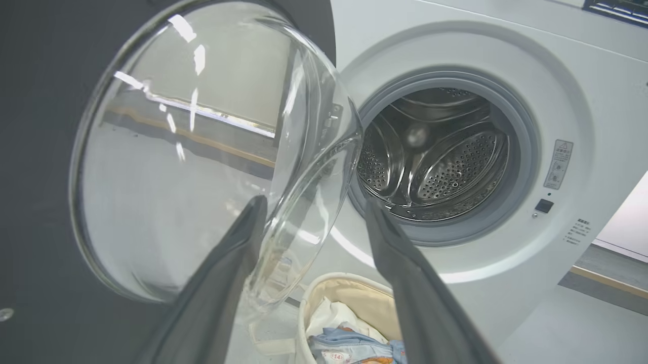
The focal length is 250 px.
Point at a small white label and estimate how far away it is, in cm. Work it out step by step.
Pixel: (563, 147)
Edges: (552, 188), (565, 141)
Apparent span = sqrt((565 - 552)^2 + (188 - 141)^2) = 49 px
True span ≈ 7.8 cm
Depth = focal length * true span / apparent span = 250 * 7.8 / 49 = 39.8 cm
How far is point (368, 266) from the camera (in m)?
0.537
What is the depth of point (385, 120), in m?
0.731
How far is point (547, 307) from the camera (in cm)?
90.3
